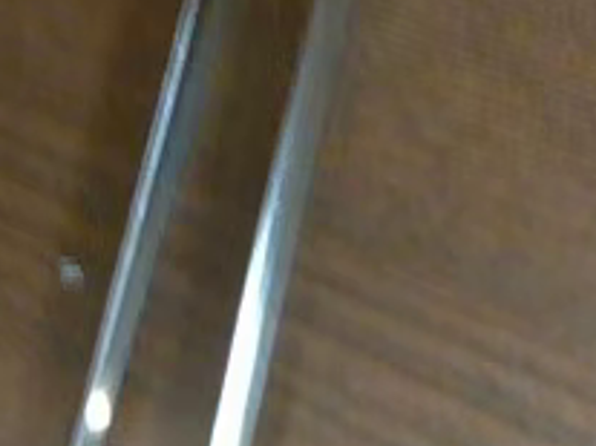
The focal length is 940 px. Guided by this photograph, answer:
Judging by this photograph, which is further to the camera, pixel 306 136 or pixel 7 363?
pixel 7 363

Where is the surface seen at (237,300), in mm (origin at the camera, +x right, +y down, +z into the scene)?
(-12, 16, 187)

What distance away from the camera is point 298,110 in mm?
178

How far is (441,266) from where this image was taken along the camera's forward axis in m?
0.18

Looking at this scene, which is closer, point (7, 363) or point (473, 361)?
point (473, 361)

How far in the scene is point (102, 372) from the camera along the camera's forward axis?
0.20m

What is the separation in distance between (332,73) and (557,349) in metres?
0.07

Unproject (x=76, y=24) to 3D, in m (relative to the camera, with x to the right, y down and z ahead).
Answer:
(-0.043, -0.038, 0.184)

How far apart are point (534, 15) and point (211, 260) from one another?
0.07 m

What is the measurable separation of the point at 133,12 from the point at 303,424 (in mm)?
87

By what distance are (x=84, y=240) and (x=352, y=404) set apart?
0.209 ft

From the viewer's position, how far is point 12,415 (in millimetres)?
202

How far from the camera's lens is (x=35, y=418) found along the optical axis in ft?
0.66

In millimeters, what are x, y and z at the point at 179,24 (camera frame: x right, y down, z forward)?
(-22, -37, 180)

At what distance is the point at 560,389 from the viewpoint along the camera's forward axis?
17.7 centimetres

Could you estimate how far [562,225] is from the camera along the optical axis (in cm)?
17.2

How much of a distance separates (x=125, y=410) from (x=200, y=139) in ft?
0.20

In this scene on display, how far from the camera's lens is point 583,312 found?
0.570ft

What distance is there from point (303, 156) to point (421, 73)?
0.03 metres

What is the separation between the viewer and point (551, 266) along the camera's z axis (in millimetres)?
174
